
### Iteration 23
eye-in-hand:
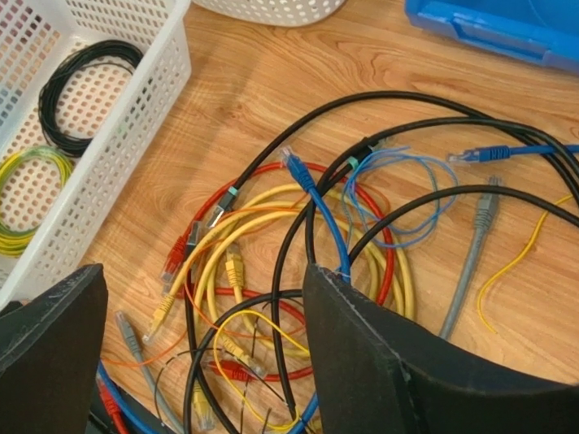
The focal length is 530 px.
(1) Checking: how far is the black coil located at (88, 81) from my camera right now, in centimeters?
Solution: 57.2
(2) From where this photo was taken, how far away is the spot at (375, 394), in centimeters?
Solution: 8.6
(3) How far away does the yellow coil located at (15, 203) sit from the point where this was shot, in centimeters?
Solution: 53.5
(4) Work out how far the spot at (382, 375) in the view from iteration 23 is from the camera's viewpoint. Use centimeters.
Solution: 8.2

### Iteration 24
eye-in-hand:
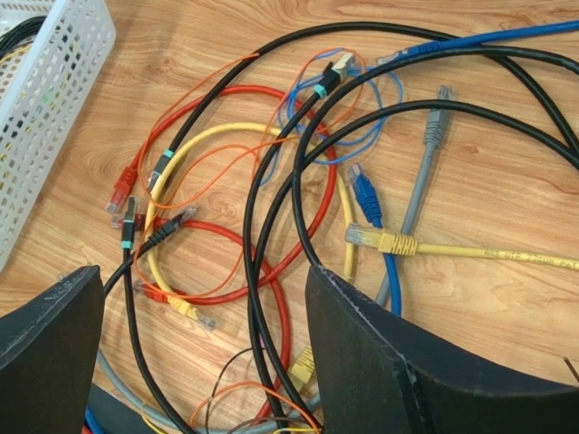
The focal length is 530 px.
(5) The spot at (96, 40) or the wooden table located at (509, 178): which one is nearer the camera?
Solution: wooden table located at (509, 178)
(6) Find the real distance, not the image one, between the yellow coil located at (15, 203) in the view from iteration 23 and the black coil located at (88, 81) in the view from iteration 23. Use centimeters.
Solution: 16.2
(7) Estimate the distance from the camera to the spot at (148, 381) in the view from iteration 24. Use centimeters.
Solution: 35.5

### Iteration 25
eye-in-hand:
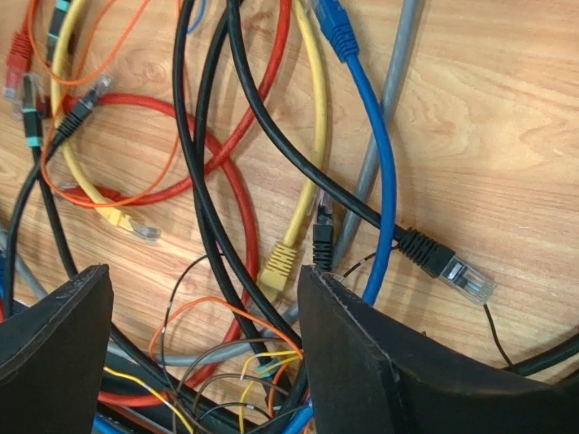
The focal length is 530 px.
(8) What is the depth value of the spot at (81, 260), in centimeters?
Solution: 30.8
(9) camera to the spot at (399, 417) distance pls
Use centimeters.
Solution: 7.1
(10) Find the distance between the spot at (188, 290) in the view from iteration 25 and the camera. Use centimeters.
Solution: 28.6
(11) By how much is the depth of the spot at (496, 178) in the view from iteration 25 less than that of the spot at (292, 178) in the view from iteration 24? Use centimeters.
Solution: 12.8
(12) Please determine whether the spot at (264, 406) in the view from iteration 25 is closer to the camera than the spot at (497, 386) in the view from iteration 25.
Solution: No
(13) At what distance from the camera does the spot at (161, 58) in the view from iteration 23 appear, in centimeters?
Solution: 45.6
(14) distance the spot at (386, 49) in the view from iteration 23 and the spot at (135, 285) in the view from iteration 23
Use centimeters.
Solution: 31.6
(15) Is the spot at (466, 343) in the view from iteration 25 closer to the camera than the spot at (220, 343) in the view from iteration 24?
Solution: Yes
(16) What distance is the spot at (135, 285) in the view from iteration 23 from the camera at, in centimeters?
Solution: 47.3
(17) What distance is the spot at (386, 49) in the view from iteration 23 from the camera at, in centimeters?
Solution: 49.4
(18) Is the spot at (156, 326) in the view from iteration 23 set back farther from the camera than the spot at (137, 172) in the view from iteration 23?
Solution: No
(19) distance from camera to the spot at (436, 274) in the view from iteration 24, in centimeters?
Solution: 34.9
